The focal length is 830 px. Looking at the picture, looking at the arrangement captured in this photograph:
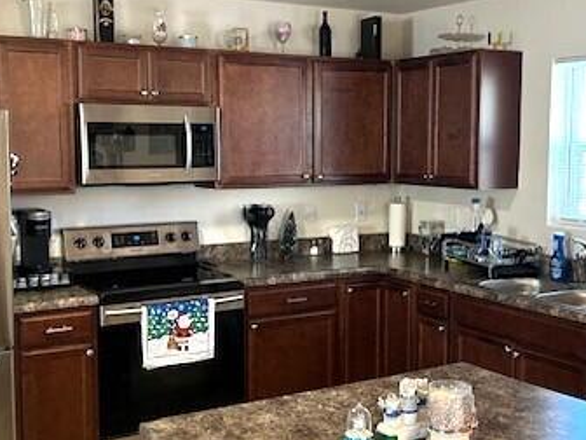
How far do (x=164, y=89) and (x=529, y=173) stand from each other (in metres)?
2.06

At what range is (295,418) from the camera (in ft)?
7.40

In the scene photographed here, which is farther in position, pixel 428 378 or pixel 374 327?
pixel 374 327

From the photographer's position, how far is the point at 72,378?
3.87 meters

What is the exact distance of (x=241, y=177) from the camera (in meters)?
4.63

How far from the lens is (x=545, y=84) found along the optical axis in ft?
14.7

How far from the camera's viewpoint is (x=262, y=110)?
15.3 ft

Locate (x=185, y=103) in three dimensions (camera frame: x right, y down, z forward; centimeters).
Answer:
(-57, -62, 440)

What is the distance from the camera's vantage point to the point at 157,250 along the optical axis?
15.2 ft

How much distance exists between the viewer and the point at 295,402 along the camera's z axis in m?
2.39

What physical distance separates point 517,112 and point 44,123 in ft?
8.33

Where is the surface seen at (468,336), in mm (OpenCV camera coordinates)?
(880, 581, 4137)

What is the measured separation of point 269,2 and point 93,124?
4.75 feet

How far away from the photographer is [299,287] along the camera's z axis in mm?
4476

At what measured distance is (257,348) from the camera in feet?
14.3

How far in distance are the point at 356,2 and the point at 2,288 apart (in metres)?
2.69

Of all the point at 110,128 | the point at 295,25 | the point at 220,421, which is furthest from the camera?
the point at 295,25

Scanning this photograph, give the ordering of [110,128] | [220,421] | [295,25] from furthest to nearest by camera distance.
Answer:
[295,25] > [110,128] > [220,421]

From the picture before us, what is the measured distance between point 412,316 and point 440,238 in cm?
71

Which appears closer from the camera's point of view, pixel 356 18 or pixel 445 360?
pixel 445 360

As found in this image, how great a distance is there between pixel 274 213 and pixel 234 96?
0.84m

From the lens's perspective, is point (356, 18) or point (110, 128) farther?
point (356, 18)

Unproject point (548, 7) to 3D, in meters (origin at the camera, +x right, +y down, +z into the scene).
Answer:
(1.38, -1.14, 4.40)
